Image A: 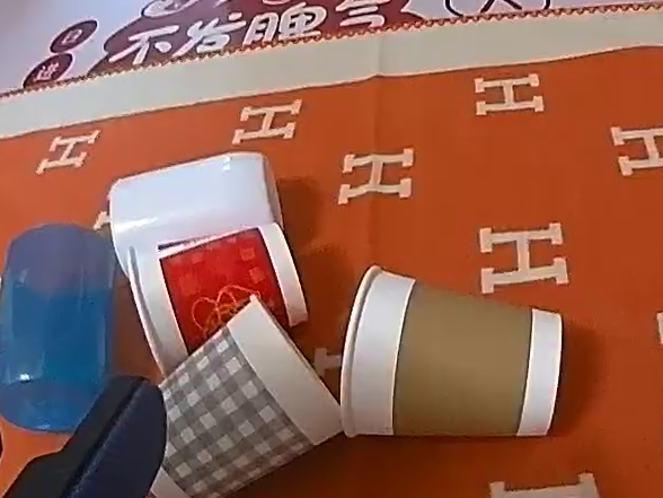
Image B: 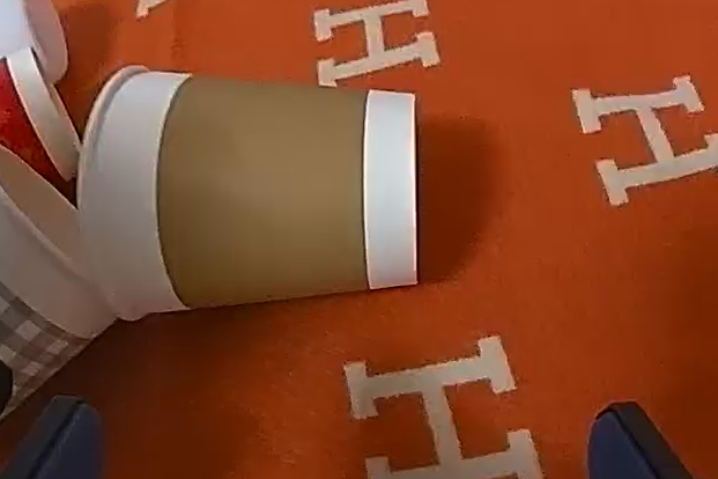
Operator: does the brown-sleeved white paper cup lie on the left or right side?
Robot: left
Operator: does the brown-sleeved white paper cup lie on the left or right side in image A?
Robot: right
